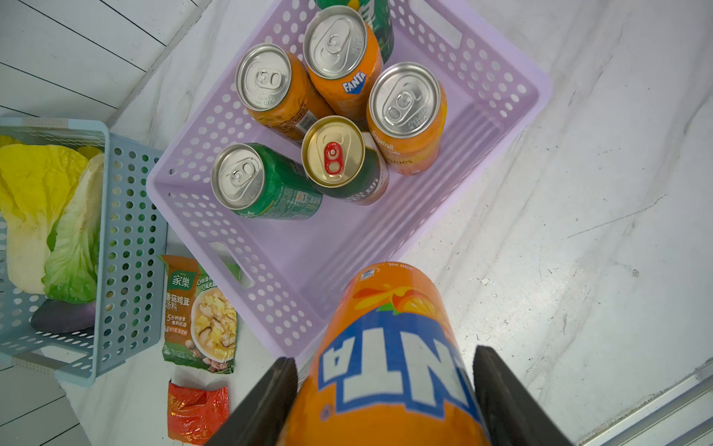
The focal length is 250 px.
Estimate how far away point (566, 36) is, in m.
0.26
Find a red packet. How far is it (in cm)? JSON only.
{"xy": [199, 409], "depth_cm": 34.4}
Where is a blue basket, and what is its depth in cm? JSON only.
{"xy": [130, 291], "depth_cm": 32.6}
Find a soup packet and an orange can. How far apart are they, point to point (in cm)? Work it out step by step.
Soup packet: pixel (201, 316), depth ≈ 35.0 cm
Orange can: pixel (407, 110), depth ≈ 18.7 cm
Offset across the image ≈ 33.2 cm
Depth offset = 35.0 − 18.7 = 16.3 cm
Total distance = √(offset across the image² + depth offset²) = √(33.2² + 16.3²) = 37.0 cm
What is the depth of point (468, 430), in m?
0.06
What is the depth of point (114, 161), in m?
0.29
